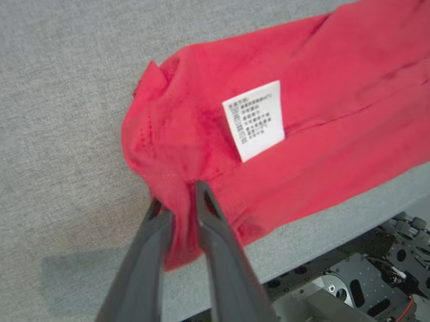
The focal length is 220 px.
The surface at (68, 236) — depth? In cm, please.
around 12.4 cm
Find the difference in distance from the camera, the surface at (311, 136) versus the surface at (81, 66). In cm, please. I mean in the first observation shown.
around 3.4 cm
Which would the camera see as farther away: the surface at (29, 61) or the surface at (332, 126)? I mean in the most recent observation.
the surface at (332, 126)
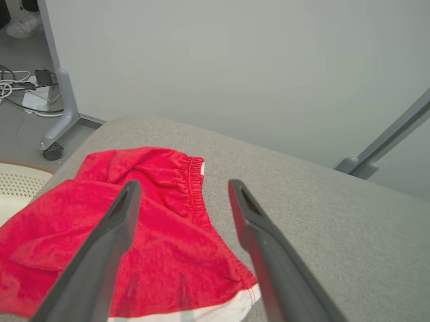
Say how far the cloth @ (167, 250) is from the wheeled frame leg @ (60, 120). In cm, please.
around 74.6 cm
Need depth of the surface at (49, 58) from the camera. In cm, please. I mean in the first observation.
around 12.2 cm
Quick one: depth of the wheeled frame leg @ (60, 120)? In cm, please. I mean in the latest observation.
around 72.3 cm
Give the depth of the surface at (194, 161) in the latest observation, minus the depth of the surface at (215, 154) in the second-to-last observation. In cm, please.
17.1 cm
